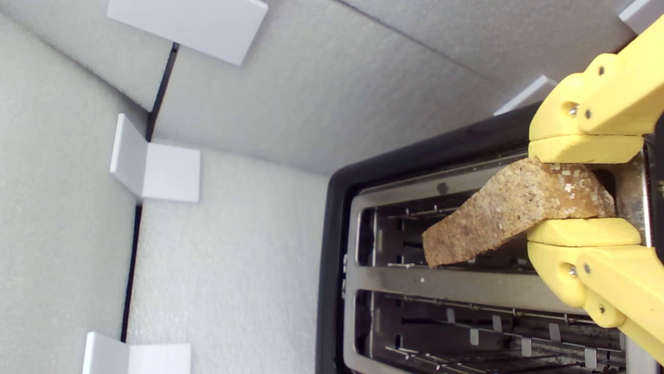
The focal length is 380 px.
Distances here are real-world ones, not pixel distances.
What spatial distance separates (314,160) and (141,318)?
1.008ft

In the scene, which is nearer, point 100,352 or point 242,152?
point 100,352

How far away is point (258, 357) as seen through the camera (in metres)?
0.408

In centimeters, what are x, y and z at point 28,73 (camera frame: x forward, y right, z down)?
(34.3, -26.3, -10.9)

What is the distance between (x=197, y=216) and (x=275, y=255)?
0.347 feet

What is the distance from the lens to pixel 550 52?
0.449m

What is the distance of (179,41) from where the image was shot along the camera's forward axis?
0.375 meters

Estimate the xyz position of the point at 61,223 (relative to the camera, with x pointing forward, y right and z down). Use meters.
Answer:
(0.358, -0.239, 0.026)

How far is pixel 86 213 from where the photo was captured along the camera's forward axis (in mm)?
379

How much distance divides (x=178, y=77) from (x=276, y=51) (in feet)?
0.354

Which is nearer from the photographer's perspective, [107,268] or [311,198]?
[107,268]

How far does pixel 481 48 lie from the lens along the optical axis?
43.2 cm

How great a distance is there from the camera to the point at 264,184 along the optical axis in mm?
524

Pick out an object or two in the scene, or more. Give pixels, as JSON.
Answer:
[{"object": "toaster", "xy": [332, 270]}, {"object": "bread", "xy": [511, 213]}]

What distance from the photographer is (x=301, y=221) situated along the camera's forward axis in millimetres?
531

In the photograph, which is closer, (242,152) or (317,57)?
(317,57)

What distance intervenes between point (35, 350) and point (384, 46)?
1.362 ft

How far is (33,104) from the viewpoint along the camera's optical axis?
0.344 m
